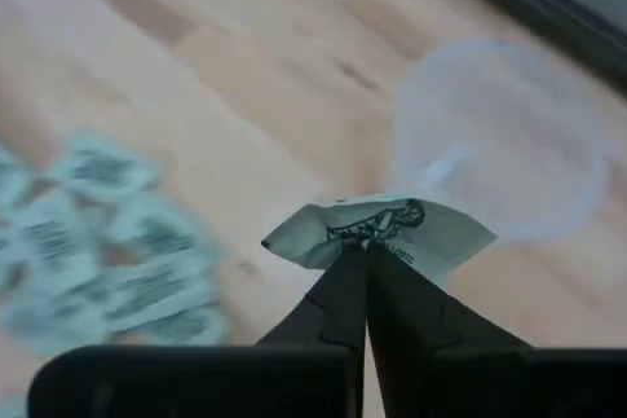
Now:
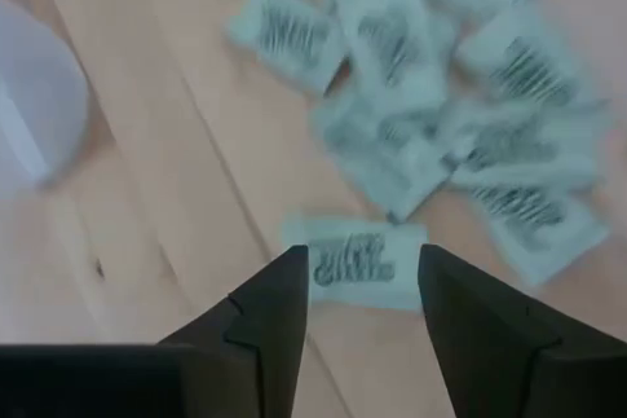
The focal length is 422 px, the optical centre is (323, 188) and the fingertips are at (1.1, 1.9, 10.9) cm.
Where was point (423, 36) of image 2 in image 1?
[76, 231]
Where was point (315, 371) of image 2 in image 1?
out of view
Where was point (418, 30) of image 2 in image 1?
[71, 227]
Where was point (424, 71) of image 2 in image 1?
[81, 254]
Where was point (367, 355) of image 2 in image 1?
out of view
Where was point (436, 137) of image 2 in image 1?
[100, 299]
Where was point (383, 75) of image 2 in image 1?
[49, 266]
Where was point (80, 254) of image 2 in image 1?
out of view
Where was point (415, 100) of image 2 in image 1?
[77, 277]
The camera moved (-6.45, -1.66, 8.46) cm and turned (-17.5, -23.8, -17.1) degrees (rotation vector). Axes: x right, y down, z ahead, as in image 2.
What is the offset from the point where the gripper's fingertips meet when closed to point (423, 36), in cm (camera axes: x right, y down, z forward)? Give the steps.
Match in image 1: (76, 231)
Lens distortion: small
Corrected for the turn = (76, 231) rotated by (17.5, 23.8, 17.1) degrees = (286, 61)
Shift in x = 286 - 423 = -137 px
Pixels from centre = 286 - 323 = -37 px
Depth = (focal length * move right - pixels from centre * move ahead) / shift = (422 * (-6.45) - (-37) * 8.46) / (-137) = (-2721.9 - (-313.02)) / (-137) = -2408.88 / (-137) = 17.6 cm
Right of the camera = (x - centre x) * depth / focal length = (423 - 323) * 17.6 / 422 = 4.2 cm
Down from the camera = (y - centre y) * depth / focal length = (36 - 188) * 17.6 / 422 = -6.3 cm
Offset = (right, down, depth) - fingertips = (4.2, -6.3, 17.6) - (1.1, 1.9, 10.9) = (3.1, -8.2, 6.7) cm
Between the fingers? no
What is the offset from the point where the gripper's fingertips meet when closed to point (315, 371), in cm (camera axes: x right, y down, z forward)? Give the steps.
Match in image 1: out of view, so can't triangulate
Depth: about 17.0 cm
Right of the camera = (x - centre x) * depth / focal length = (315 - 323) * 17.0 / 422 = -0.3 cm
Down from the camera = (y - centre y) * depth / focal length = (371 - 188) * 17.0 / 422 = 7.4 cm
Offset = (right, down, depth) - fingertips = (-0.3, 7.4, 17.0) - (1.1, 1.9, 10.9) = (-1.4, 5.5, 6.1) cm
Between the fingers? no
